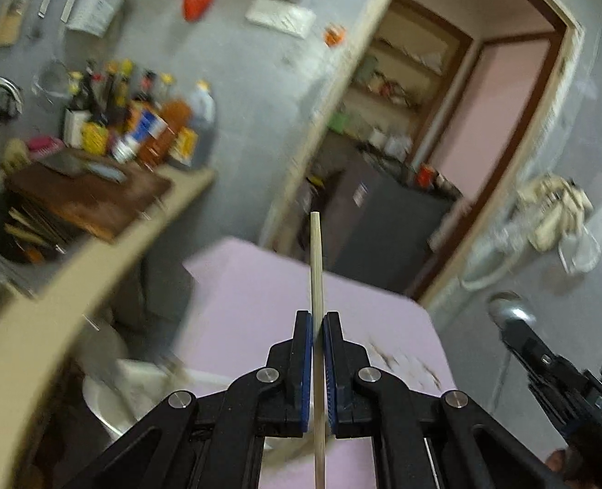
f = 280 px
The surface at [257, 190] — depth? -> 85.7 cm
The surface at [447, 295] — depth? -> 102.8 cm
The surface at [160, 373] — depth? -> 18.3 cm
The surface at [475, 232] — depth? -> 92.4 cm
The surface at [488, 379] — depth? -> 73.9 cm
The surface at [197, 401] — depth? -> 6.7 cm
